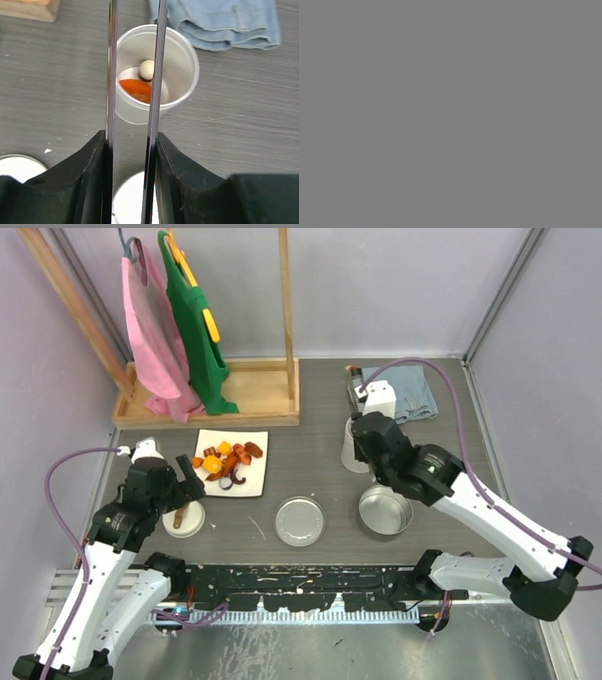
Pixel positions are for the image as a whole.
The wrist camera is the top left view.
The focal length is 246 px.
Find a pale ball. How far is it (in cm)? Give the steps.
Pixel: (147, 68)
Opposite edges: (146, 60), (146, 80)
Size in the image = 80 − 60 = 20 px
Actual size ≈ 3.3 cm
Depth = focal length × actual size ÷ size in the image = 246 × 3.3 ÷ 20 = 40.6 cm
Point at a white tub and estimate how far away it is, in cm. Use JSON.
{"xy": [184, 74], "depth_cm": 33.3}
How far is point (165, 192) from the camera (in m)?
0.081
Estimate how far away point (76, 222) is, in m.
0.064
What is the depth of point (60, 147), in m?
0.406
